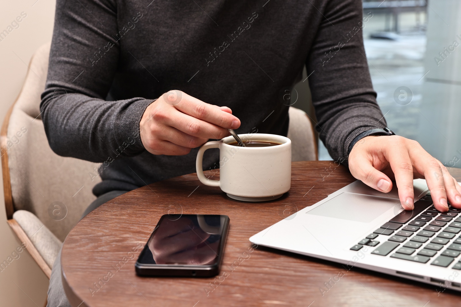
From where this photo was taken, how far away is the white ceramic mug, in cm? Answer: ~68.5 centimetres
Which is further into the scene, the black wristwatch or the black smartphone? Answer: The black wristwatch
How much more distant than pixel (245, 152) is pixel (94, 33), in cm? Answer: ~20.4 centimetres
I'd like the distance from the camera to pixel (128, 40). [cm] Answer: ~91.8 centimetres
Distance of pixel (97, 86) from the lens, in cm? Answer: ~90.2 centimetres
How far from pixel (97, 86) is the black wristwatch at (370, 133), in cm? Answer: ~41.8 centimetres
